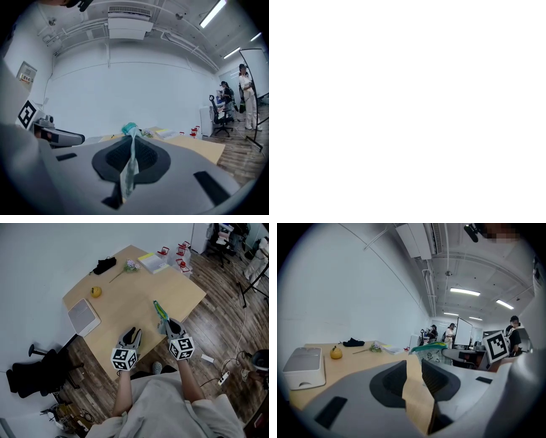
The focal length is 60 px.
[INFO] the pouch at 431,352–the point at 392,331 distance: 1.31 metres
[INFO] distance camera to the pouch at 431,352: 0.22 metres
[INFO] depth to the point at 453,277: 2.05 metres
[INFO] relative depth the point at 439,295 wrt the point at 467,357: 3.81 metres
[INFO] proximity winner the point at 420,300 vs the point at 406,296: The point at 406,296
